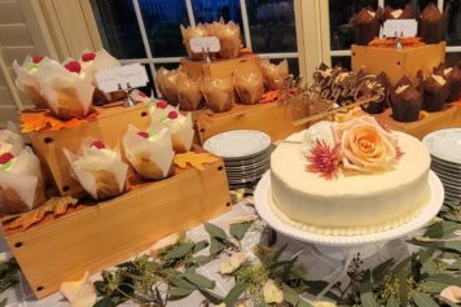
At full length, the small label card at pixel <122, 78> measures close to 8.9 cm.
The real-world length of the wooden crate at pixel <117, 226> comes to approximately 38.0 cm.
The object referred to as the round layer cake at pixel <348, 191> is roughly 21.9 cm long.
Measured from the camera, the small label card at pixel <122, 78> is 78.2 cm away.
